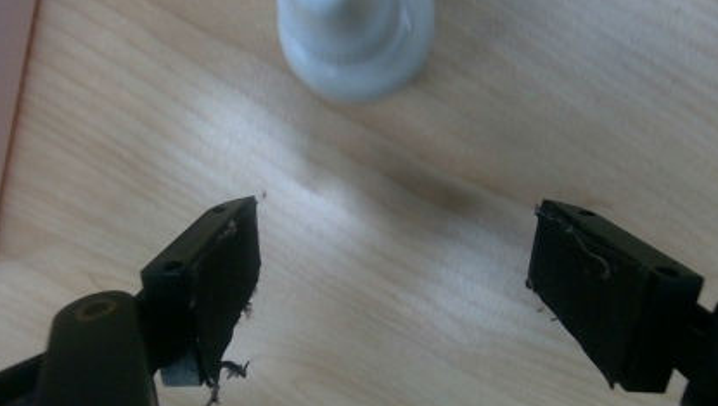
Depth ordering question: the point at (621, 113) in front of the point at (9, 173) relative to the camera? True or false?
true
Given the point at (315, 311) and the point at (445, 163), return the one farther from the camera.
point at (315, 311)
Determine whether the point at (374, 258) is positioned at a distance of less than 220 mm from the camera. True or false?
true
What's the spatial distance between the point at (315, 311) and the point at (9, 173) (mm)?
125
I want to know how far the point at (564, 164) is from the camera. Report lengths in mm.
120
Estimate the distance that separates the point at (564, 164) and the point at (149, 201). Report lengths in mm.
144
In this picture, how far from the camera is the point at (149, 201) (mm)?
137
